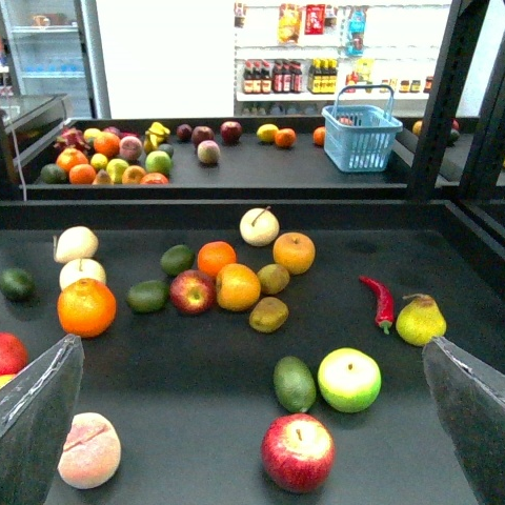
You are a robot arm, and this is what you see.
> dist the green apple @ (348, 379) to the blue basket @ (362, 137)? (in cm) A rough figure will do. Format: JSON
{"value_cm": 103}
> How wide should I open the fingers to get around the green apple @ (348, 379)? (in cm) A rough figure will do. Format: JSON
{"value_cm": 8}
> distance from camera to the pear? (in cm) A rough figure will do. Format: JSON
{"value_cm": 67}
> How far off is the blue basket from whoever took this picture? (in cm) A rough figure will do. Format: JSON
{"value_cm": 137}
